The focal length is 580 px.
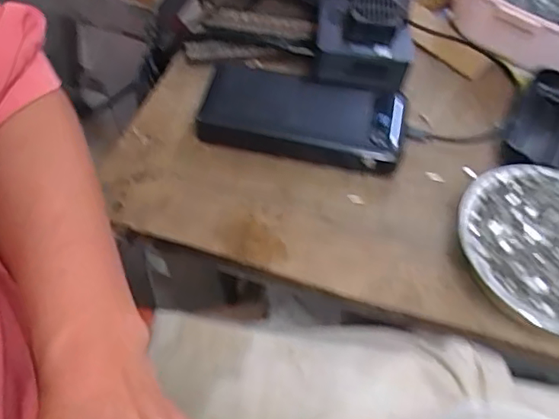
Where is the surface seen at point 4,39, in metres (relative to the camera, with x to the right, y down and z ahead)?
(-0.147, -0.091, 0.300)

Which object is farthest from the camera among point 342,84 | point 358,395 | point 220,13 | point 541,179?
point 220,13

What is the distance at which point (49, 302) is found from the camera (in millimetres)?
252

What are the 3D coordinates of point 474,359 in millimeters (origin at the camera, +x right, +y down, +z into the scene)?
(127, 98, 385)

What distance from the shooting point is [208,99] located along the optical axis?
44.5 centimetres

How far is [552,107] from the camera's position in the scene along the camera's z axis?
487 millimetres

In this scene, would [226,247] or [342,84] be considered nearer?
[226,247]

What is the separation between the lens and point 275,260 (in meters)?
0.380

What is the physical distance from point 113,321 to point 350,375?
0.169 metres

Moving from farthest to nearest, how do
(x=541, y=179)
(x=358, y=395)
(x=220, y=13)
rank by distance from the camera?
1. (x=220, y=13)
2. (x=541, y=179)
3. (x=358, y=395)

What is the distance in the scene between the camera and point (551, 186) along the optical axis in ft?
1.299

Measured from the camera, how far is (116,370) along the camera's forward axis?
0.245 meters

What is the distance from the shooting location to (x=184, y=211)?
1.301 ft

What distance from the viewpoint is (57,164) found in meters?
0.294

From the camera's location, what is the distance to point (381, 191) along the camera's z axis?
425 mm

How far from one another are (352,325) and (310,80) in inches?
7.51

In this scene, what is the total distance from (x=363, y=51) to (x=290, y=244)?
0.545ft

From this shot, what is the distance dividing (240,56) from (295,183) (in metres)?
0.136

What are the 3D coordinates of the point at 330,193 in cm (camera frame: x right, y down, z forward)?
(3.7, -1.2, 41.6)

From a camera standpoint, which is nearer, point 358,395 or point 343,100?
point 358,395

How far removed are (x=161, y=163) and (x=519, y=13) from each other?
1.007 ft

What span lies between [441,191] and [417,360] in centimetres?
12.3
